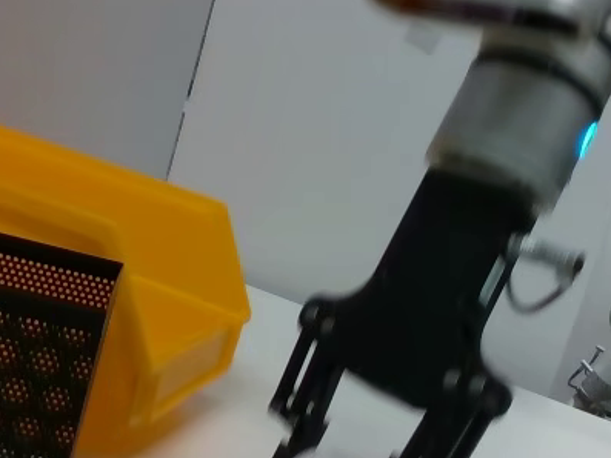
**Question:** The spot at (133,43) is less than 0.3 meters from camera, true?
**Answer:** No.

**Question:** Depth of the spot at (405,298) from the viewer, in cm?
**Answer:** 38.0 centimeters.

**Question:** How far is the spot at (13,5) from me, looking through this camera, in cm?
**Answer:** 60.6 centimeters.

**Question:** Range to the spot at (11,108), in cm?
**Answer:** 64.0 centimeters.

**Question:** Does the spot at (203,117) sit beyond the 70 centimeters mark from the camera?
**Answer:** Yes.

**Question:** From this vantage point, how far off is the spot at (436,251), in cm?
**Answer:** 37.9 centimeters.

